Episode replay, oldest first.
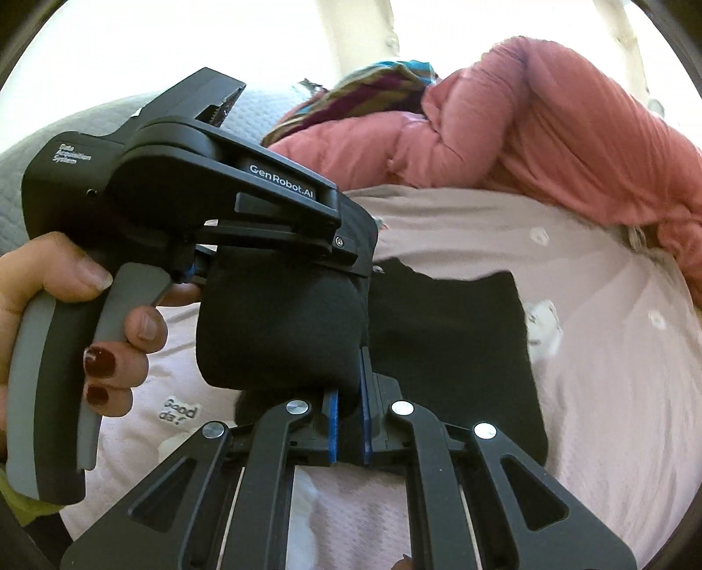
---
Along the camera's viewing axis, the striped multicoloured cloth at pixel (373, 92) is 20 in out.
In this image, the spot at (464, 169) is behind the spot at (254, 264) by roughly 13 in.
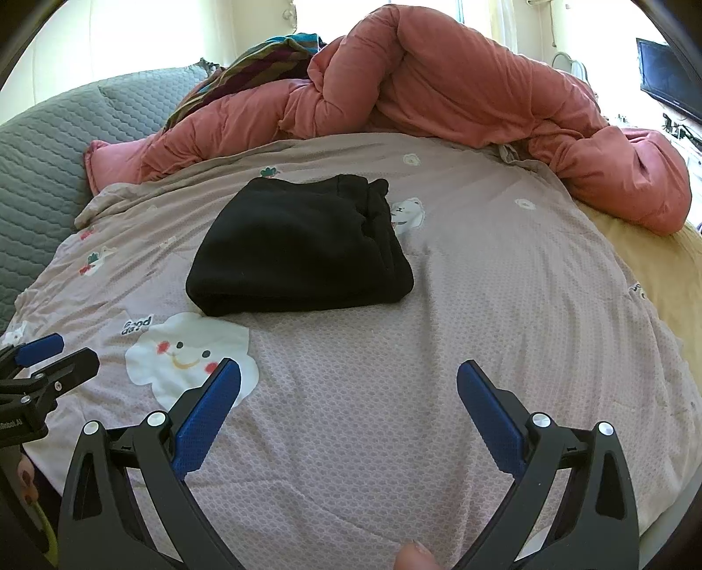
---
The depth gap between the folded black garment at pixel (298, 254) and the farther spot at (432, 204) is 5 in.
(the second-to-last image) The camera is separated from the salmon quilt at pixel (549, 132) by 13 in.
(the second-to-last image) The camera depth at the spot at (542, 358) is 8 in.
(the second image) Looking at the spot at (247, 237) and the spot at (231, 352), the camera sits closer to the spot at (231, 352).
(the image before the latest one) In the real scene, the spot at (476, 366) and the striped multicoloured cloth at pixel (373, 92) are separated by 25 in, point to point.
